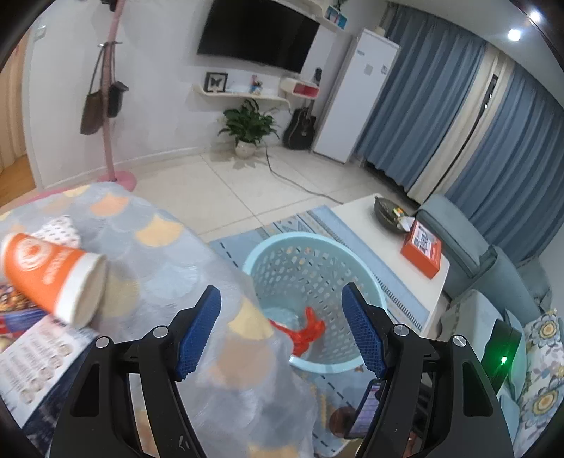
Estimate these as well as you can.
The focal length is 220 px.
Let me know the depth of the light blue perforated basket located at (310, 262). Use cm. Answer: 46.0 cm
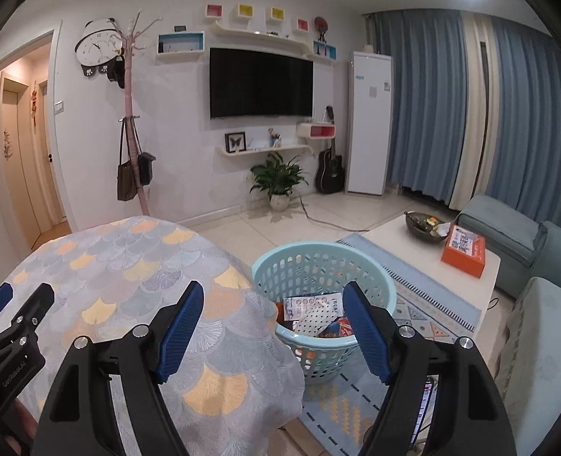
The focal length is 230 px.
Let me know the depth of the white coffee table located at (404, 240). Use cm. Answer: 96.2 cm
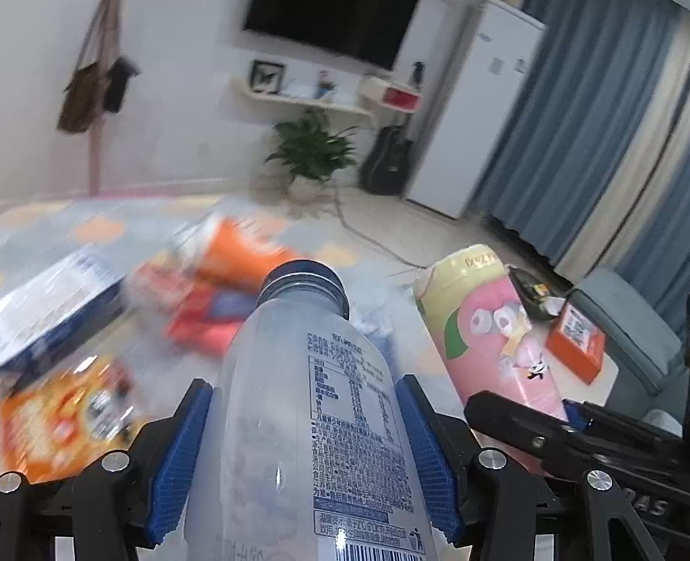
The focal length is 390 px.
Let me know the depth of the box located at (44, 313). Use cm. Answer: 20.6 cm
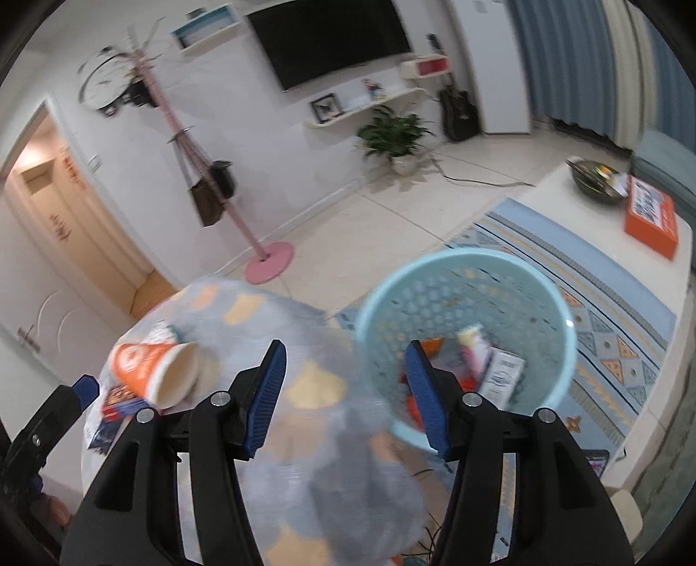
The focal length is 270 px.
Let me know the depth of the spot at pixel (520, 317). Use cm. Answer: 33.2 cm
